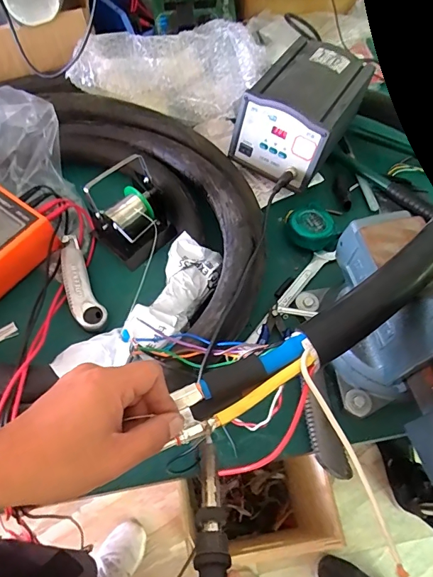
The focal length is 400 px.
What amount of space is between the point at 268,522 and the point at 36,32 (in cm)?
121.9

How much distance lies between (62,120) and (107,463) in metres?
0.566

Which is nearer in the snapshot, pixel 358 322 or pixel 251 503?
pixel 358 322

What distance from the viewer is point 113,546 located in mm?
1085

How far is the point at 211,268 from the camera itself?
19.92 inches

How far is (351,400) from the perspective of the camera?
0.448 meters

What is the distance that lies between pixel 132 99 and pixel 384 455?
1.163 metres

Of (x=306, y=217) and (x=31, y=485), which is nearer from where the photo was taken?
(x=31, y=485)

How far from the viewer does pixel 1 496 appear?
231 millimetres

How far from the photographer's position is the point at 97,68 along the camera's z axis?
0.673 meters

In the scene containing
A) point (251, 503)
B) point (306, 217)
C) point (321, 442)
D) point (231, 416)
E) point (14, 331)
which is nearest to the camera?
point (231, 416)

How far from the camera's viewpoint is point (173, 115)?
674mm

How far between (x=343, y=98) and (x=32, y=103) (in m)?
0.432

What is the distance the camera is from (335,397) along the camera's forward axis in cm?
47.5

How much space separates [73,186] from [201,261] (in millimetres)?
258

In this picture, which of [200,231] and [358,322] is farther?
[200,231]

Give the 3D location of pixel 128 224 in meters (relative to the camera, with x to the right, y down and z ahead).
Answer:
(-0.116, -0.084, 0.529)

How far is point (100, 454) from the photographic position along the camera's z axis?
24.9 centimetres

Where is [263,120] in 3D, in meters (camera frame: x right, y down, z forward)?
(0.065, -0.231, 0.557)

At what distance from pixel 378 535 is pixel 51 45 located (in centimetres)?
141.9

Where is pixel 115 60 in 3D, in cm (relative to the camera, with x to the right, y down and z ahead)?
(-16.7, -37.7, 66.8)

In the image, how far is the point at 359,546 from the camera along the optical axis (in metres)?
1.153

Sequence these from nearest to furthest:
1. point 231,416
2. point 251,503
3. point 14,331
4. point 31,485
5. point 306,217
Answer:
1. point 31,485
2. point 231,416
3. point 14,331
4. point 306,217
5. point 251,503
